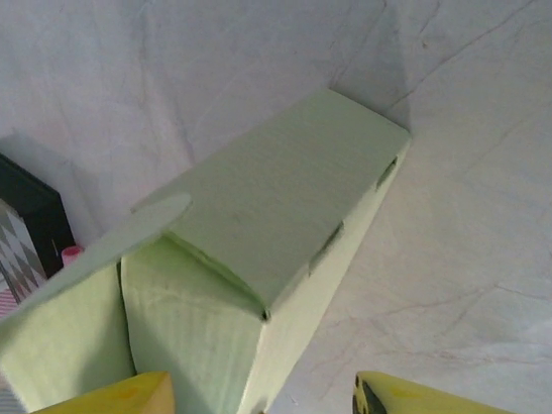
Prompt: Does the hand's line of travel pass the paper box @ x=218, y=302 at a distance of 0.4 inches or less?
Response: No.

